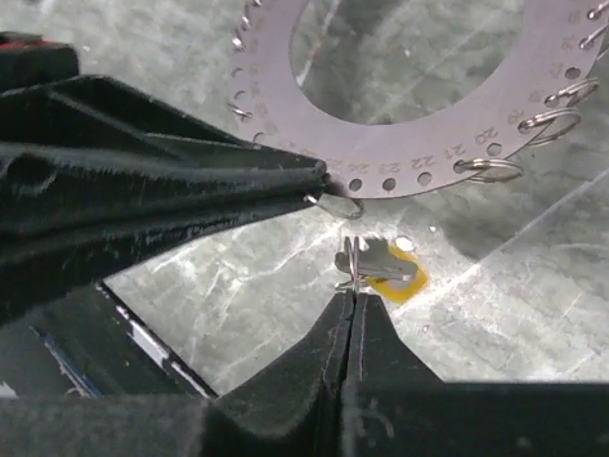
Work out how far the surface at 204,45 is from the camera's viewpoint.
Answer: 11.8 inches
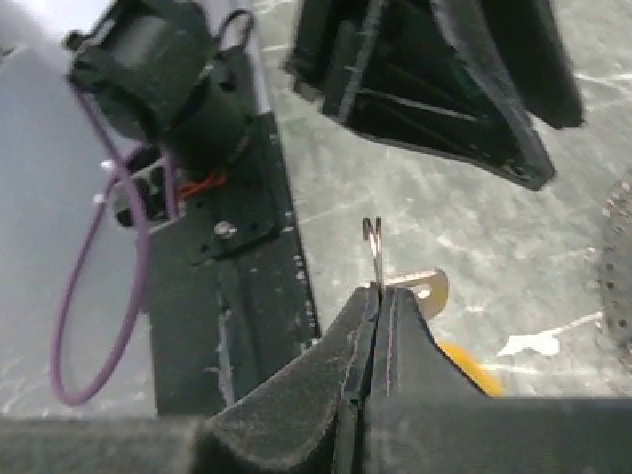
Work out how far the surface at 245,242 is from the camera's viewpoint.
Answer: 19.6 inches
